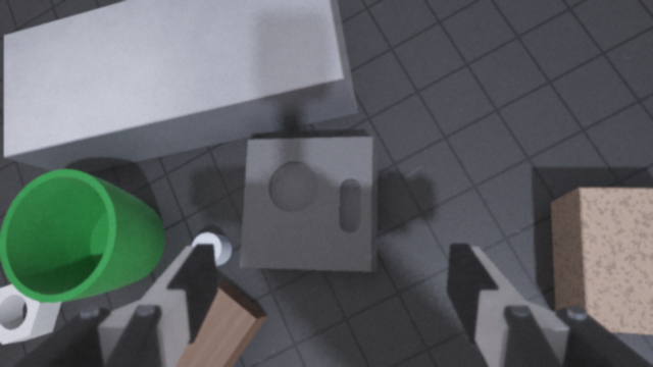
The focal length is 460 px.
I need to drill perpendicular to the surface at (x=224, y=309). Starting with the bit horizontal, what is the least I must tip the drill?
Roughly 90°
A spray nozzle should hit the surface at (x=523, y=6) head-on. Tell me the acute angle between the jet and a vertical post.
Roughly 0°
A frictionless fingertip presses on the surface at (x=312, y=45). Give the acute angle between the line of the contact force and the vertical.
Roughly 0°
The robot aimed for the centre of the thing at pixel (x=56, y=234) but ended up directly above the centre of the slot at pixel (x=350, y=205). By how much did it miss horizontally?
Roughly 17.2 cm
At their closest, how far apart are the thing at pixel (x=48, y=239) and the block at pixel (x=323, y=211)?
Roughly 6.6 cm
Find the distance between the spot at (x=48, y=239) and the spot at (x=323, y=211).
Roughly 18.8 cm
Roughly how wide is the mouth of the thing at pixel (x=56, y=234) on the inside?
Roughly 7.0 cm
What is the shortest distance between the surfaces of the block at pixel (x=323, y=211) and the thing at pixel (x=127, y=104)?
Roughly 1.5 cm
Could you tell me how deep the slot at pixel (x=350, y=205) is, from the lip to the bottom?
Roughly 0.7 cm
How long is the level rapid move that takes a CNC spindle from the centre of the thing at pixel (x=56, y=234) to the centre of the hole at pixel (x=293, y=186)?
Roughly 13.9 cm
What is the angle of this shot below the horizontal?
Roughly 74°
